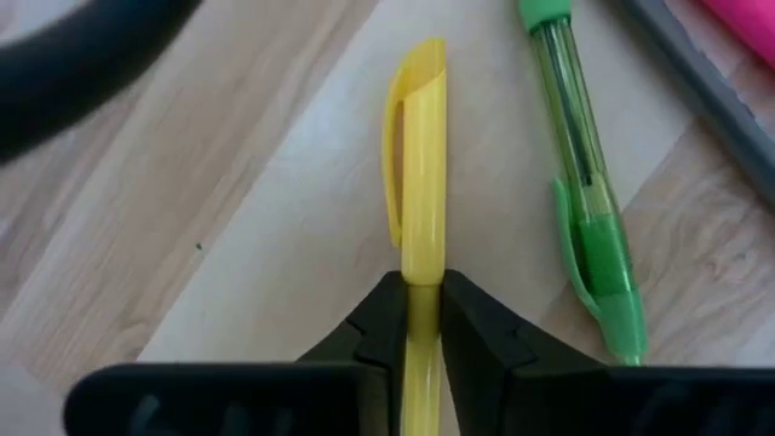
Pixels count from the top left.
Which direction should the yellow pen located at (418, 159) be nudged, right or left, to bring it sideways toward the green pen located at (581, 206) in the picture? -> right
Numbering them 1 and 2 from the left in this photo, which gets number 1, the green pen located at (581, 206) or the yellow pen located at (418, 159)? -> the yellow pen
